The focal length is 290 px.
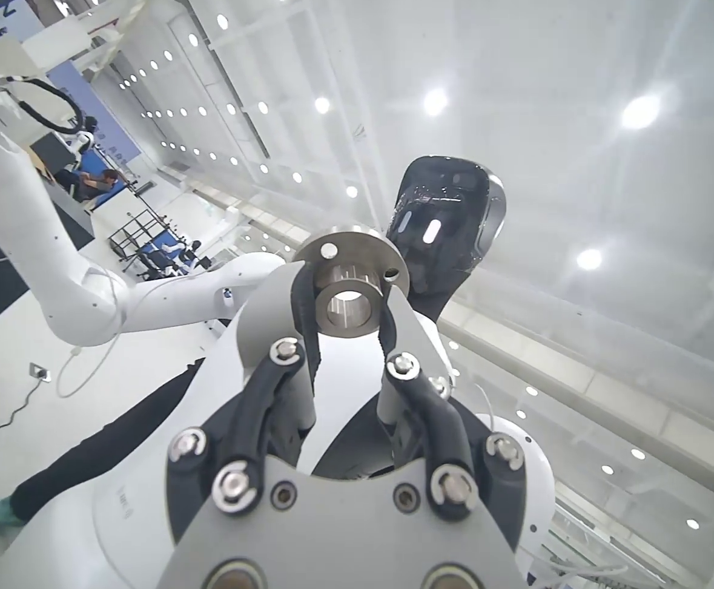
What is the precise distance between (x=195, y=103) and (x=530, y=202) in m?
7.48

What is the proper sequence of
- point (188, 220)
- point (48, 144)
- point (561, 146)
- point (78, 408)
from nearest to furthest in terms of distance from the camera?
point (78, 408), point (48, 144), point (561, 146), point (188, 220)

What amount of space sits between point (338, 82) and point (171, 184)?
5218mm

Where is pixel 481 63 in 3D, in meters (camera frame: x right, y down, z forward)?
(1.370, -2.533, 3.088)

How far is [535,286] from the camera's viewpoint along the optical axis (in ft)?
15.29

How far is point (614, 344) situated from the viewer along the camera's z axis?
4.28m

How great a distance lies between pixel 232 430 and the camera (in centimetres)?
6.9

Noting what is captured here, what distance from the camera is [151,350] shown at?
305.0cm

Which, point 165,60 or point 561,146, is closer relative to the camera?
point 561,146

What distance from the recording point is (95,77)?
6032 millimetres

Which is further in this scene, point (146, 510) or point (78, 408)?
point (78, 408)

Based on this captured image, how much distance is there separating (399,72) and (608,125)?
2.48 metres

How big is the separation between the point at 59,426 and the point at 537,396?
6313 mm

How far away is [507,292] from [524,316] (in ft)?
1.86

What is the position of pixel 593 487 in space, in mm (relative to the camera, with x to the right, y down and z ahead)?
(4096, 3333, 4816)

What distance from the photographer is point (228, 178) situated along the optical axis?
7769 millimetres

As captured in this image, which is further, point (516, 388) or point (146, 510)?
point (516, 388)

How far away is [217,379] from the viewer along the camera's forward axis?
324mm

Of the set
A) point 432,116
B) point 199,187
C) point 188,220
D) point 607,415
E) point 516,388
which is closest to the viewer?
point 432,116

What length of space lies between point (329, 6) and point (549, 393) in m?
6.68

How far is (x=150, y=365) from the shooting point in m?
2.76

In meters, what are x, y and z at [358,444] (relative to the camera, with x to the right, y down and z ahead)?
(0.002, 0.158, 0.303)

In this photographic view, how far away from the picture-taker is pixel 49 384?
1491 millimetres
